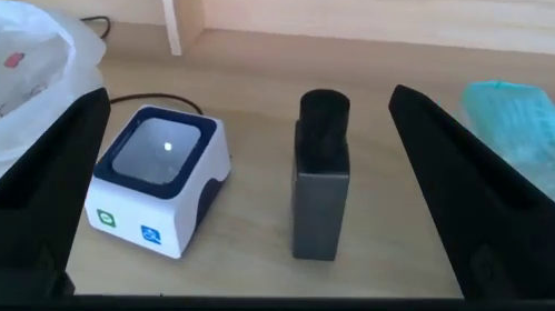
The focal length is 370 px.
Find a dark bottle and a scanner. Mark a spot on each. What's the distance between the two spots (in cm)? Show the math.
Dark bottle: pixel (320, 206), depth: about 22.3 cm
Scanner: pixel (162, 179), depth: about 26.5 cm
Gap across the image: about 10.4 cm
Depth gap = 26.5 - 22.3 = 4.2 cm
Straight-line distance = sqrt(gap across the image^2 + depth gap^2) = sqrt(10.4^2 + 4.2^2) = 11.2 cm
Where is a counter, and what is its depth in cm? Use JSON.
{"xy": [244, 276], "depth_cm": 26.2}
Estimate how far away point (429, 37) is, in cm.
47.9
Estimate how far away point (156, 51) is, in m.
0.55
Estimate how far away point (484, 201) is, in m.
0.08
